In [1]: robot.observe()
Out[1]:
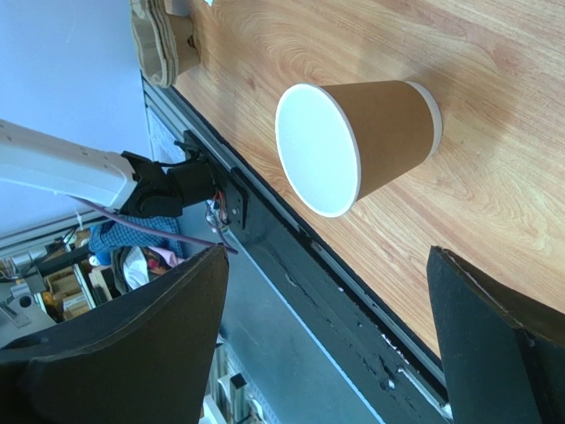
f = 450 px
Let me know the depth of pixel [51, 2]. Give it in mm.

The camera is 745 millimeters from pixel [51, 2].

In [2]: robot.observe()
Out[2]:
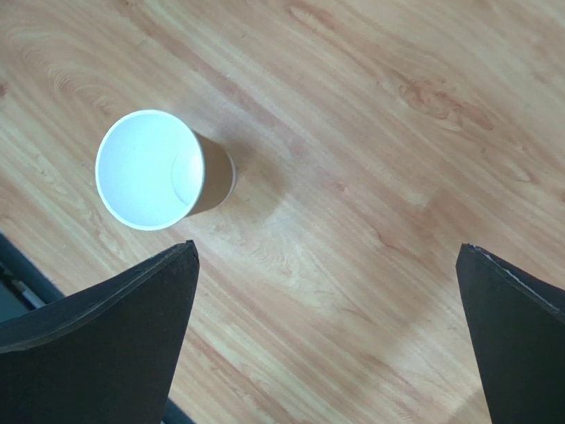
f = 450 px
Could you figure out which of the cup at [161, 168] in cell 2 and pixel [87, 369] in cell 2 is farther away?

The cup at [161, 168] in cell 2 lies farther out.

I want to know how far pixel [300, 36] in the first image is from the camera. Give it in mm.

Looks like 419 millimeters.

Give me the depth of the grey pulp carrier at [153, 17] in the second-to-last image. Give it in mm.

Roughly 575 millimeters.

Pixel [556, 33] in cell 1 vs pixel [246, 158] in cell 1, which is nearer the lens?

Closer: pixel [556, 33] in cell 1

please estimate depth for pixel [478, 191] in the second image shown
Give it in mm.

I'd say 357 millimeters.

